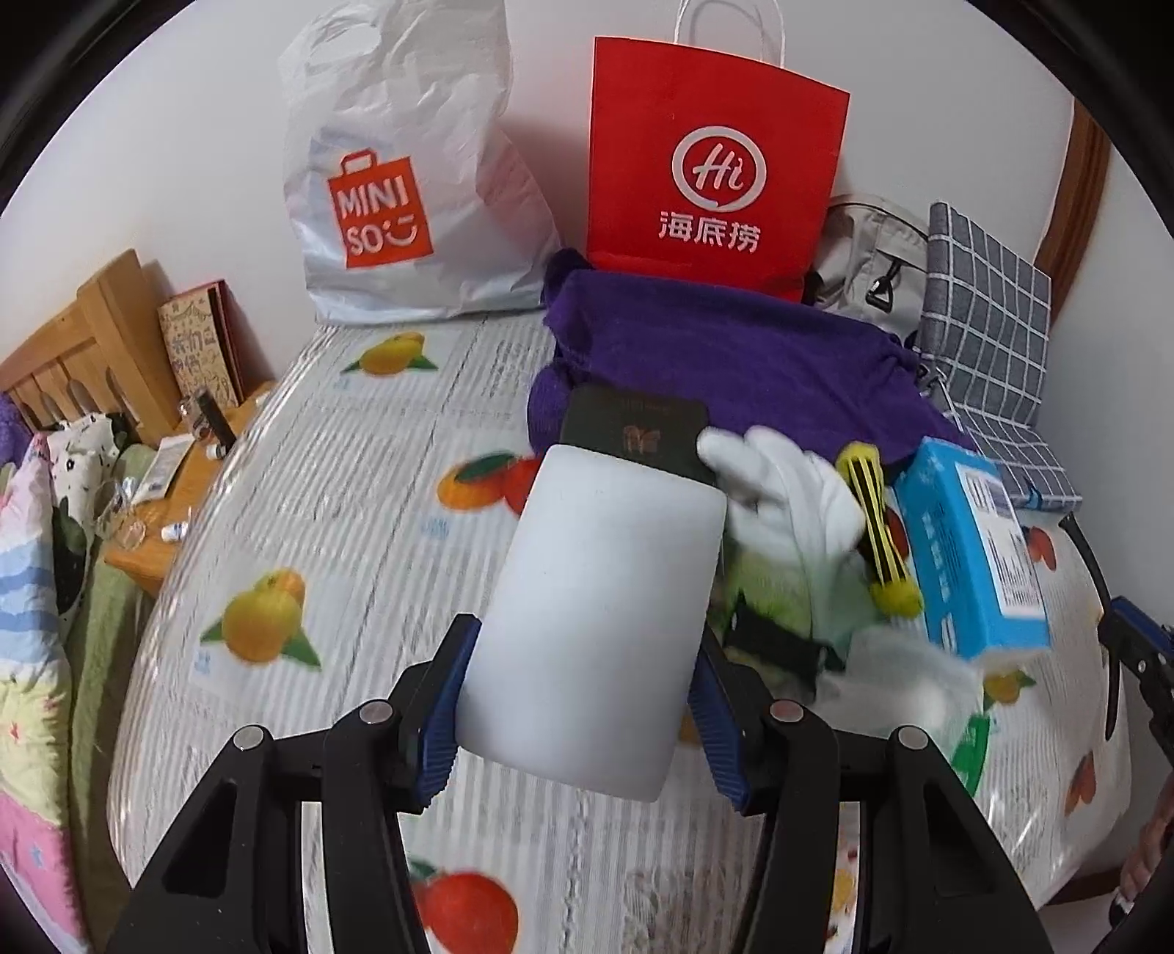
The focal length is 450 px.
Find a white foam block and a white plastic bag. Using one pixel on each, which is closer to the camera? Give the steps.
White foam block: pixel (580, 667), depth ≈ 9.5 cm
White plastic bag: pixel (417, 213), depth ≈ 27.1 cm
Comparison: 9.5 < 27.1
Answer: white foam block
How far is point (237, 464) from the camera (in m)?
0.276
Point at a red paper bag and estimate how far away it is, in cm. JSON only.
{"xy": [715, 153], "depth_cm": 28.5}
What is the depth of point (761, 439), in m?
0.231
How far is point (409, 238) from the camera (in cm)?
28.9
